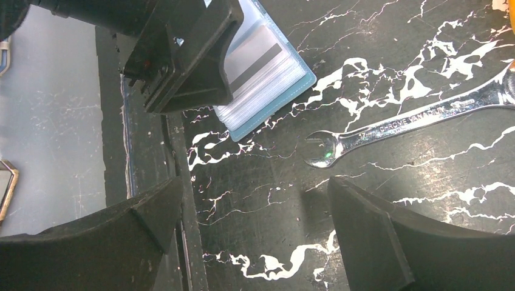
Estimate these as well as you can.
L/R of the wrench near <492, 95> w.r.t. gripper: right
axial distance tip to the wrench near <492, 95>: 6.4 cm
